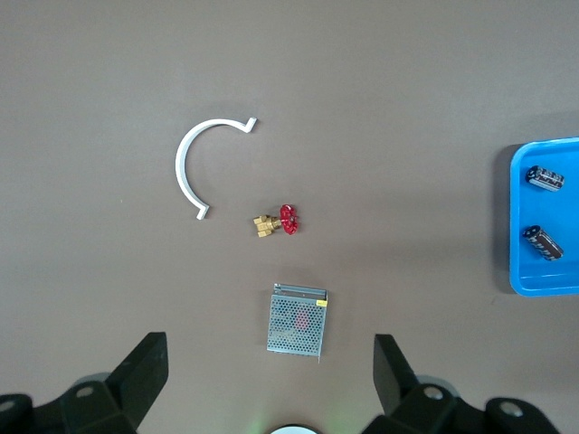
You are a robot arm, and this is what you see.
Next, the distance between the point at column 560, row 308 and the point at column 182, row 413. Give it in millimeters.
758 mm
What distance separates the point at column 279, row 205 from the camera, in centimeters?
62.8 cm
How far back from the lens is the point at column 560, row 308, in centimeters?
63.3 cm
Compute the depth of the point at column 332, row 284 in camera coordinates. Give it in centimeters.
64.8 cm
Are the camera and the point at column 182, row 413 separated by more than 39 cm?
yes
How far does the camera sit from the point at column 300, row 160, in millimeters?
612 mm
